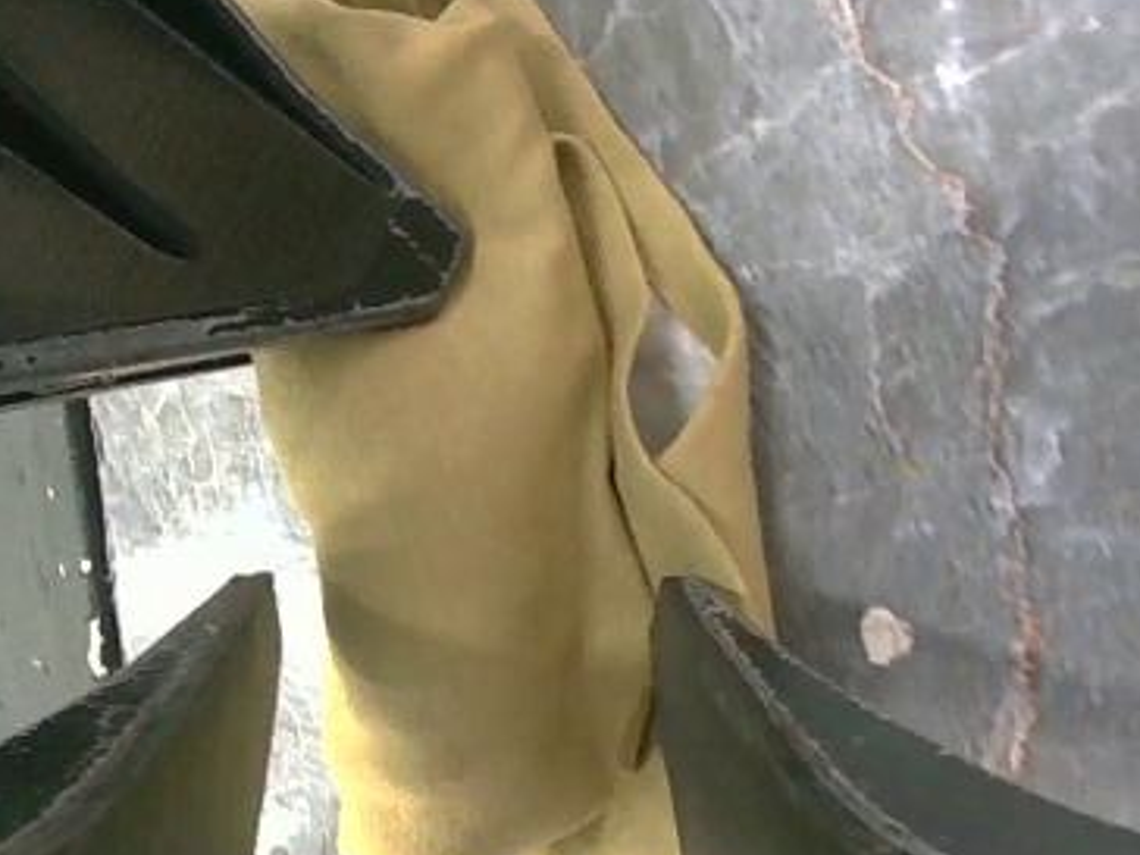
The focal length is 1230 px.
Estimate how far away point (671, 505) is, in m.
0.139
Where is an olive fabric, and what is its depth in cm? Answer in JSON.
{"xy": [499, 521], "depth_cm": 12.9}
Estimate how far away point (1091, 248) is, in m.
0.126
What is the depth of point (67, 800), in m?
0.083
